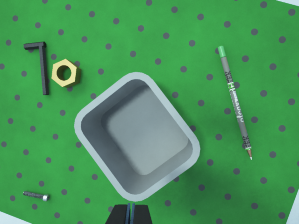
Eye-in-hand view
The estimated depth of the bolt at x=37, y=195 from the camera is 31cm.
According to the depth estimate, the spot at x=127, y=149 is 30cm from the camera.
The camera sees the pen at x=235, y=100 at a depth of 28cm.
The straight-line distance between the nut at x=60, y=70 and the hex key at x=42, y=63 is 3cm.
